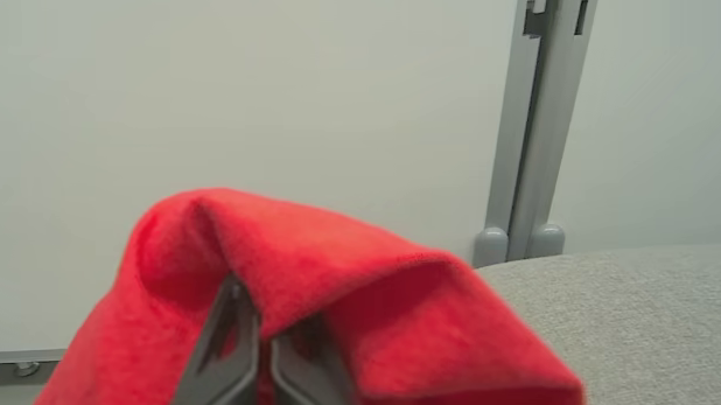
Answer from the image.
Depth of the spot at column 699, row 400 from the viewer? Reply in plain English.
Depth: 31.8 centimeters.
Depth of the spot at column 413, row 51 from the viewer? Reply in plain English.
Depth: 64.0 centimeters.
Depth of the spot at column 281, row 25 from the viewer? Reply in plain English.
Depth: 60.2 centimeters.
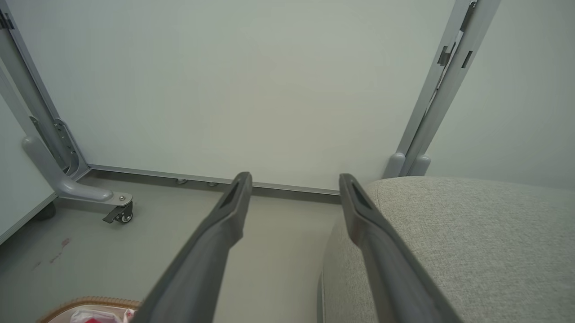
Depth of the spot at column 205, row 191 from the viewer? Reply in plain English.
Depth: 73.5 centimeters.
Depth of the spot at column 518, row 224 from the viewer? Reply in plain English.
Depth: 23.8 centimeters.
Depth of the spot at column 263, row 43 from the viewer? Reply in plain English.
Depth: 45.9 centimeters.
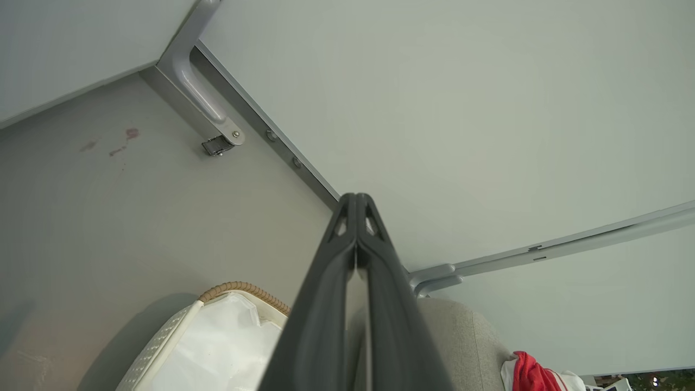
Depth of the spot at column 273, row 165 from the viewer? Reply in plain English.
Depth: 71.1 centimeters.
Depth of the spot at column 105, row 340 from the viewer? Reply in plain English.
Depth: 33.6 centimeters.
Depth of the spot at column 64, row 182 from the viewer? Reply in plain English.
Depth: 36.2 centimeters.
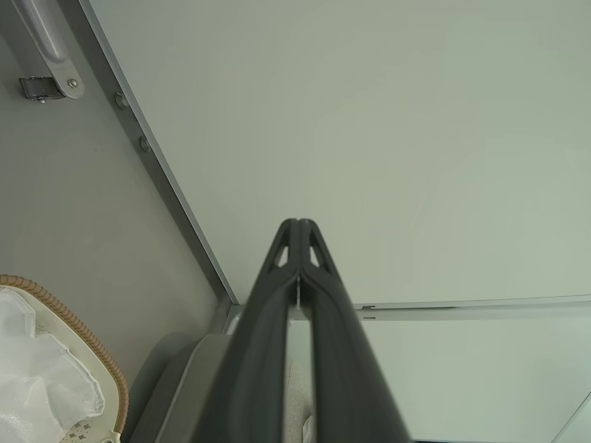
Depth of the spot at column 58, row 383 from the viewer? Reply in plain English.
Depth: 39.0 centimeters.
Depth of the spot at column 558, row 413 from the viewer? Reply in plain English.
Depth: 105.7 centimeters.
Depth of the spot at column 567, row 115 from the viewer? Reply in plain English.
Depth: 48.2 centimeters.
